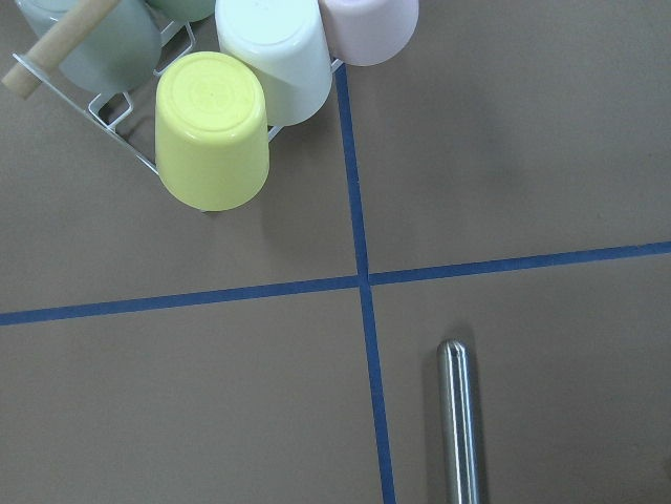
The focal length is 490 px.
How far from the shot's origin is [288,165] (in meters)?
0.417

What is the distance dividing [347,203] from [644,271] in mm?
256

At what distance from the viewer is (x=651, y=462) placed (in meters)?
0.395

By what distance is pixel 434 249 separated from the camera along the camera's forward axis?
1.347 feet

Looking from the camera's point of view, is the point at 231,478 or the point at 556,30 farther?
the point at 556,30

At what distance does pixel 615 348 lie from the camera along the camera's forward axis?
15.89 inches

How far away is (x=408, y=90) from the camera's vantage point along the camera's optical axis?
423 millimetres

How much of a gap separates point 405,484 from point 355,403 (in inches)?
2.95

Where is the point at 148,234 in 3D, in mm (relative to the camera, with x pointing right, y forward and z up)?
(-158, 410, 17)

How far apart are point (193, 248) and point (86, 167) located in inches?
4.57

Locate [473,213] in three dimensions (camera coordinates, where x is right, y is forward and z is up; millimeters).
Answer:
(116, 414, 35)

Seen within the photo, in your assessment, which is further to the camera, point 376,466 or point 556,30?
point 556,30

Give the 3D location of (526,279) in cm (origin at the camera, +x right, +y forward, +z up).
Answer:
(16.0, 40.9, -2.1)

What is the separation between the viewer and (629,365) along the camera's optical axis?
1.319ft

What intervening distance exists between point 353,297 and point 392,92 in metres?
0.180

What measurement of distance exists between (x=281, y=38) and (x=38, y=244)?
28.4 centimetres

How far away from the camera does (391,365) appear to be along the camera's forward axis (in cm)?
40.1

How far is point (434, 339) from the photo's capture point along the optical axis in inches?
15.89

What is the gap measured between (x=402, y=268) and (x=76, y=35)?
0.277m

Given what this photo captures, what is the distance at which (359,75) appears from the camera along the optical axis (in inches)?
16.71

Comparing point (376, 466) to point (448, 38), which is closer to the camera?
point (376, 466)
